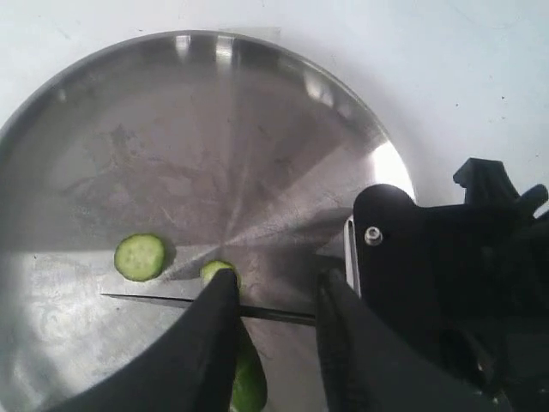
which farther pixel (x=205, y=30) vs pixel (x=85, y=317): pixel (x=205, y=30)
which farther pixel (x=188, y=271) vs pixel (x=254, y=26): pixel (x=254, y=26)
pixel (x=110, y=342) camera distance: 23 centimetres
